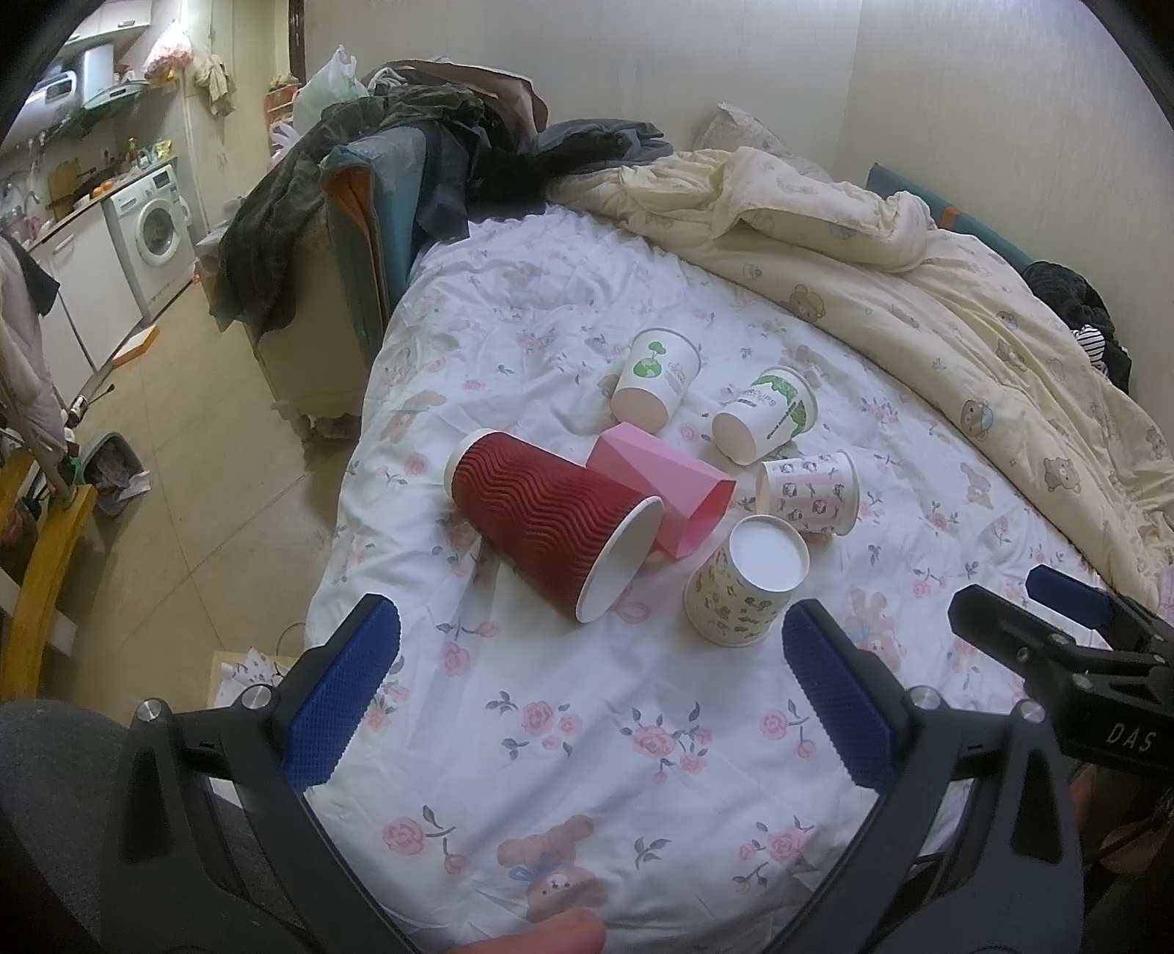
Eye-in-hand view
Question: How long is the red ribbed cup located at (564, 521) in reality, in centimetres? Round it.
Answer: 14cm.

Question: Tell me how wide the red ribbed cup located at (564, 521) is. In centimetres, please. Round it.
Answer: 7cm.

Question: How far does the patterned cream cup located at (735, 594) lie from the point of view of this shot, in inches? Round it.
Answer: 10in.

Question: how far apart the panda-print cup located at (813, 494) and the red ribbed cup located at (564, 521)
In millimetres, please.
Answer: 187mm.

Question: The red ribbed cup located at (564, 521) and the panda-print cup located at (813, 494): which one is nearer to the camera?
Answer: The red ribbed cup.

